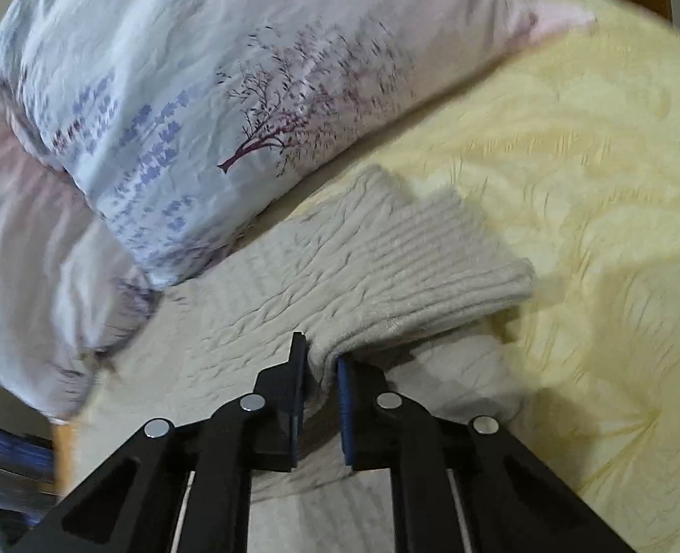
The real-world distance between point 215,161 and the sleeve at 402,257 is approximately 5.0 inches.
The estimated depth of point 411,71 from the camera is 5.9 inches.
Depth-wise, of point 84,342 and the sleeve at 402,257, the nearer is the sleeve at 402,257.
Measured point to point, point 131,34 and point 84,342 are 13.0 inches apart.
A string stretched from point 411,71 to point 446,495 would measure 7.6 inches.
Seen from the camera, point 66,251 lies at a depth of 8.9 inches.
